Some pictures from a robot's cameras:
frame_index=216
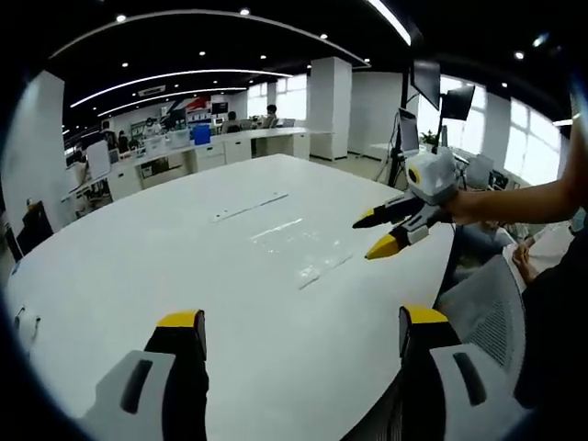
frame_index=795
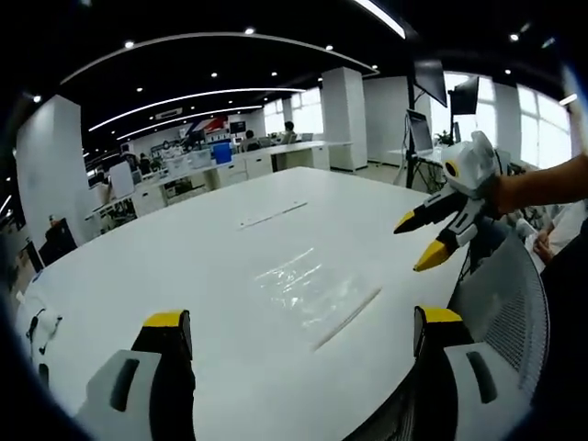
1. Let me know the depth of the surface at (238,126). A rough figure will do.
4.9 meters
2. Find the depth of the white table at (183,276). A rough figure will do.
0.4 meters
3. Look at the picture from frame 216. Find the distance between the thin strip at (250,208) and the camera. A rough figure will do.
0.6 meters
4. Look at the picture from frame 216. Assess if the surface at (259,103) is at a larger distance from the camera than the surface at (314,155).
yes
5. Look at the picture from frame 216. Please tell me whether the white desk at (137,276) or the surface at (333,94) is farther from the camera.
the surface at (333,94)
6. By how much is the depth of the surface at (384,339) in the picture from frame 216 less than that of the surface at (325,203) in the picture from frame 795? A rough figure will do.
0.5 meters
